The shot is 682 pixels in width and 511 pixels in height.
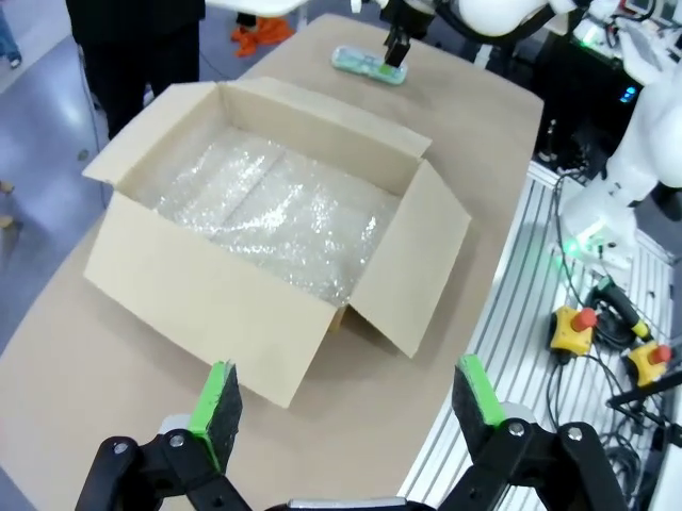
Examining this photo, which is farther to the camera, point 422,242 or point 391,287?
point 422,242

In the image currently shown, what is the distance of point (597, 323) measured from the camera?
690mm

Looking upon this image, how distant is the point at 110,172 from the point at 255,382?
355mm

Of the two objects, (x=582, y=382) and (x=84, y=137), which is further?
(x=84, y=137)

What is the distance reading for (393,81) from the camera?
28.68 inches

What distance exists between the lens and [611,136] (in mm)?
2130

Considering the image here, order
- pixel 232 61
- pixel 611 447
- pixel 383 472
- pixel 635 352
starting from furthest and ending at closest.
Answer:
pixel 232 61 > pixel 635 352 > pixel 611 447 > pixel 383 472

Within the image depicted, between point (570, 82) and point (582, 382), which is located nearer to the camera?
point (582, 382)

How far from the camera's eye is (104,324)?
0.468 meters

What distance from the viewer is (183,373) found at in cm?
45.4

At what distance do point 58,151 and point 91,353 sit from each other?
193.1cm

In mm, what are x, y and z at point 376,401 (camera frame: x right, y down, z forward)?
(45, 177, 463)

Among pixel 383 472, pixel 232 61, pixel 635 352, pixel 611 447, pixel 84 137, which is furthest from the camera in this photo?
pixel 232 61

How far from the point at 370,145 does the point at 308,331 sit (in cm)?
29.5

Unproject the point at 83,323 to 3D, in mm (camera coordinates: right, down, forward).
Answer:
(-368, 89, 464)

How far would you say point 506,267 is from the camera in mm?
746

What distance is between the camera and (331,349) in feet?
1.608

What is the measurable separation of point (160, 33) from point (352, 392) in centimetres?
92.7

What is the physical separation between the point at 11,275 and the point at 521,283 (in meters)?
2.037

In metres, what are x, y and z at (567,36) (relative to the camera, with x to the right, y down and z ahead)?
(1.025, -1.016, 1.319)

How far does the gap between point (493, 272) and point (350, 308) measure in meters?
0.233

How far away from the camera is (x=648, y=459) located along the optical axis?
0.576 metres

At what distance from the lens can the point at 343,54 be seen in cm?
72.1
